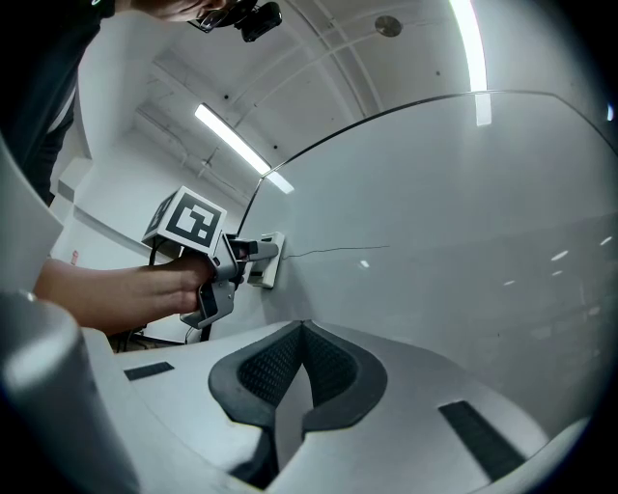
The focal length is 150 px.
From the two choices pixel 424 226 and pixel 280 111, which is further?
pixel 280 111

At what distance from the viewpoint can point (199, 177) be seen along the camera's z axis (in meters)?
2.30

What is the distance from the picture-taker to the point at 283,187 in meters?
0.45

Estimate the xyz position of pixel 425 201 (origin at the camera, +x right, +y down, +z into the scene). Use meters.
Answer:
(0.168, -0.066, 0.174)

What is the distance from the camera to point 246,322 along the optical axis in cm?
27.8

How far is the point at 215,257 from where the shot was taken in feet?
0.50

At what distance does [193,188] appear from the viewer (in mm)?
2260

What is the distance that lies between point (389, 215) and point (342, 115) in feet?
7.78

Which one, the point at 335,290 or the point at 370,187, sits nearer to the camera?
the point at 335,290

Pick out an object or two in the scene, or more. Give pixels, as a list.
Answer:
- eraser (265, 259)

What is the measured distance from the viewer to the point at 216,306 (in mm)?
161

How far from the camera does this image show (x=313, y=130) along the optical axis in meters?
1.92

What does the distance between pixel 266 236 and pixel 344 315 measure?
213mm

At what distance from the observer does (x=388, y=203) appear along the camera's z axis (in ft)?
0.69

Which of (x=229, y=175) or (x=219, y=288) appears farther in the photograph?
(x=229, y=175)

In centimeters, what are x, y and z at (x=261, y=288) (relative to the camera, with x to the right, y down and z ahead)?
(-10.3, 8.9, 29.7)

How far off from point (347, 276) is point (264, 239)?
0.605 ft

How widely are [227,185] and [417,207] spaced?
3.19 metres
